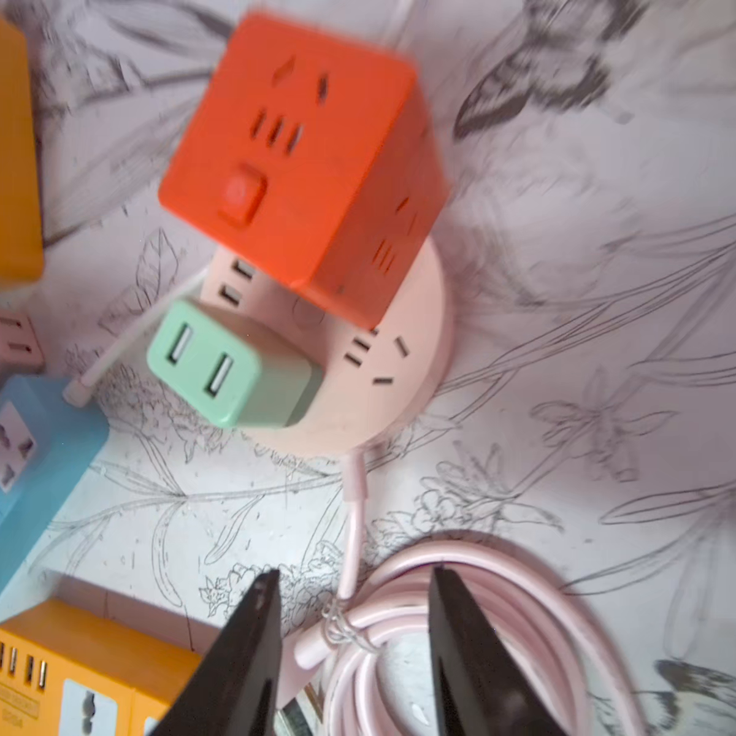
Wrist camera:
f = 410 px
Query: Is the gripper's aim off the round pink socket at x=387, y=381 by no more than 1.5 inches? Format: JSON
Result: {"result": true}
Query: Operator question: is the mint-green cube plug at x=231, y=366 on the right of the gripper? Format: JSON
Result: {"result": false}
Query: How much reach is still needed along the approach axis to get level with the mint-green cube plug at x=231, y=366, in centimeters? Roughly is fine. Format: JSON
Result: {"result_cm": 5}
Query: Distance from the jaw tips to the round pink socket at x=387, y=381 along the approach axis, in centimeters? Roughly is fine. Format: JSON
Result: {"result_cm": 7}
